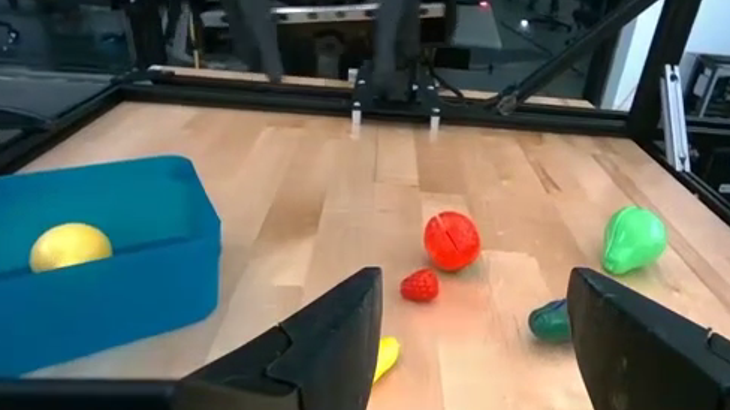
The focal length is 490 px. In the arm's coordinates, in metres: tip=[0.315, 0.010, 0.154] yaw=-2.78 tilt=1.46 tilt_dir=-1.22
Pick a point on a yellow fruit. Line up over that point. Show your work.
Yellow fruit: pixel (72, 244)
Where the gripper would land: below the picture
Offset right in the picture ≈ -0.224 m
Offset up in the picture ≈ 0.170 m
Picture right, in the arm's axes = (cos(yaw), sin(yaw)) = (cos(-2.78), sin(-2.78)) = (-0.935, -0.354)
Picture up, in the arm's axes = (-sin(yaw), cos(yaw)) = (0.354, -0.935)
Move = offset right × picture right + offset up × picture up = -0.224 × (-0.935, -0.354) + 0.170 × (0.354, -0.935) = (0.270, -0.080) m
Goal = tip + move = (0.315, 0.010) + (0.270, -0.080) = (0.585, -0.070) m
Distance to move = √(0.270² + (-0.080)²) = 0.282 m
Lined up to begin with (within 0.02 m)? 0.282 ≥ 0.02, so no
